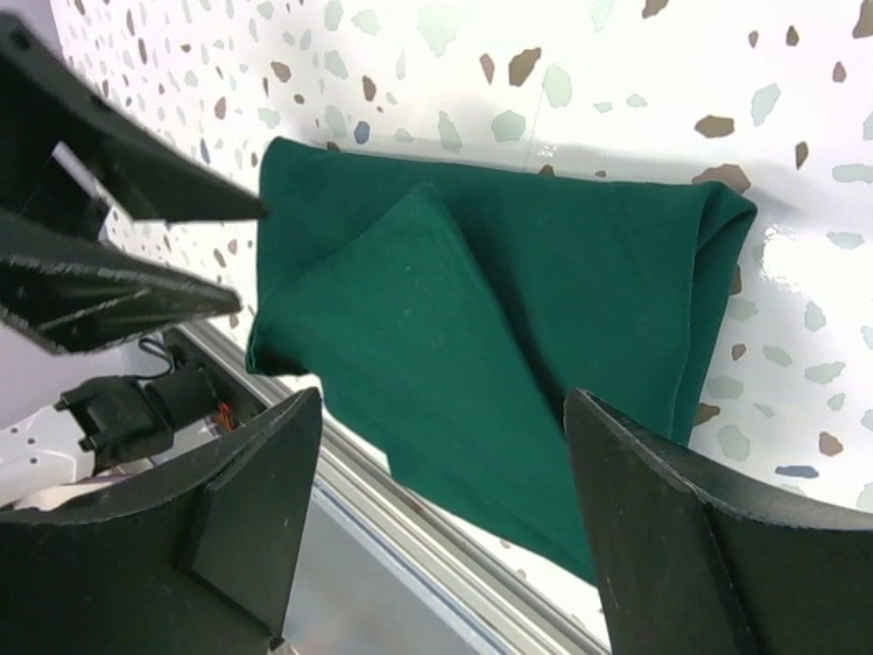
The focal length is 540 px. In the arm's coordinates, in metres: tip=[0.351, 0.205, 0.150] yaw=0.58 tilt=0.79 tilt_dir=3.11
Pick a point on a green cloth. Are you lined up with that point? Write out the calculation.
Green cloth: pixel (450, 296)
Spot straight below the gripper: (577, 311)
Gap right in the picture ≈ -0.051 m
Gap up in the picture ≈ -0.003 m
Picture right, in the arm's axes = (cos(yaw), sin(yaw)) = (cos(0.58), sin(0.58)) = (0.836, 0.548)
Picture up, in the arm's axes = (-sin(yaw), cos(yaw)) = (-0.548, 0.836)
Move = gap right × picture right + gap up × picture up = -0.051 × (0.836, 0.548) + (-0.003) × (-0.548, 0.836) = (-0.041, -0.030) m
Goal = tip + move = (0.351, 0.205) + (-0.041, -0.030) = (0.310, 0.175) m
Length of the move = √((-0.041)² + (-0.030)²) = 0.051 m
Lined up (within 0.02 m)? 0.051 ≥ 0.02, so no
